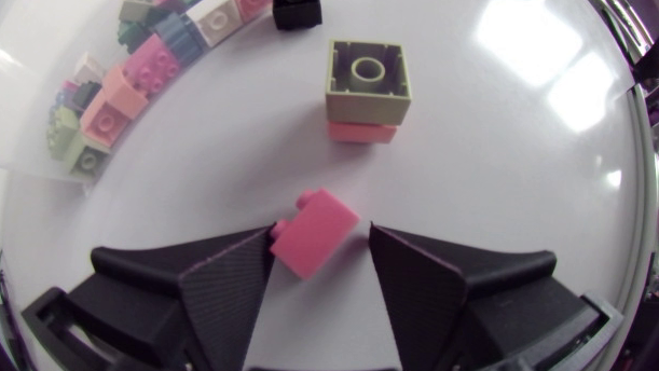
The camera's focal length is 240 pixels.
Input: What is the distance between the camera and the black brick seen at x=296, y=7? Tell me briefly.
Output: Close to 0.123m.
Input: Checking: how far is the red brick seen at x=313, y=233 from my camera right now? Tell me briefly.
Output: Around 0.094m.
Input: What is the depth value of the spot at x=456, y=197? Tell me briefly.
Output: Somewhere near 0.119m.
Input: In this picture, how far from the camera is the spot at x=140, y=290? Tell me briefly.
Output: Somewhere near 0.039m.
Input: What depth does the camera see the spot at x=237, y=237 at? Tell me briefly.
Output: 0.078m or so.
Input: Find the real distance, not the image one, between the red brick seen at x=313, y=233 and the spot at x=323, y=165. Tell me briefly.
Output: 0.042m
